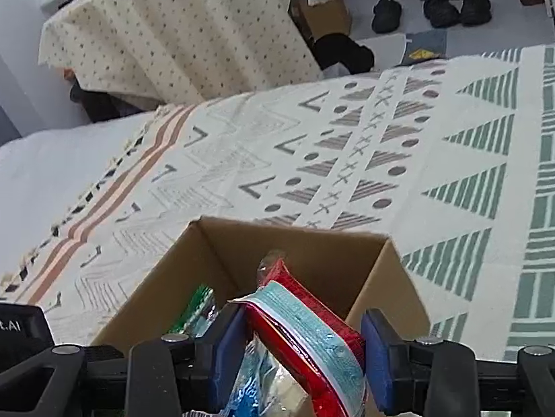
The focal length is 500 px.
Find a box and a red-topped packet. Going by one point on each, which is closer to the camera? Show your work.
Box: at (325, 17), depth: about 198.0 cm
Red-topped packet: at (307, 337), depth: about 12.0 cm
Depths: 12.0 < 198.0
Closer: red-topped packet
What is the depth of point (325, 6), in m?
1.965
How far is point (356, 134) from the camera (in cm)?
54.7
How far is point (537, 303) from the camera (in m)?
0.283
